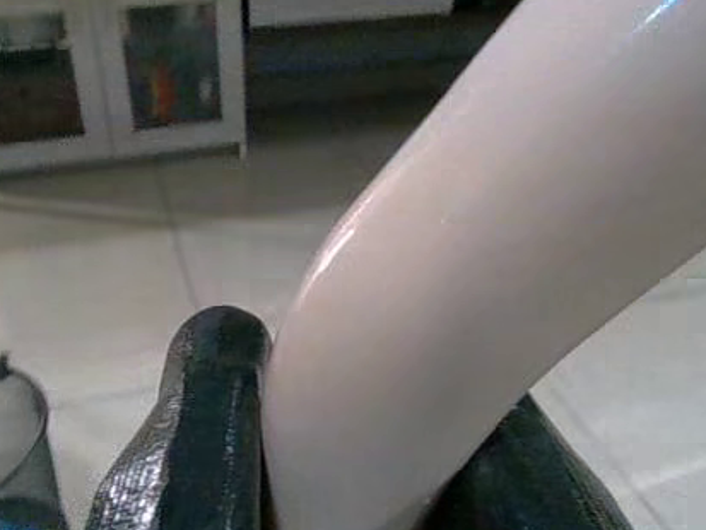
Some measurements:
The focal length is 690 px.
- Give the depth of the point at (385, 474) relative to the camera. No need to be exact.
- Approximately 0.06 metres.
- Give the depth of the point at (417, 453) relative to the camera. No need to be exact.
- Approximately 0.06 metres.
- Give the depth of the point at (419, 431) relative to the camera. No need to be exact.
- Approximately 0.06 metres.
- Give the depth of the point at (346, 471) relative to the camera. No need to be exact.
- Approximately 0.06 metres.
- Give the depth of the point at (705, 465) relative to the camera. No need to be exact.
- Approximately 1.00 metres.
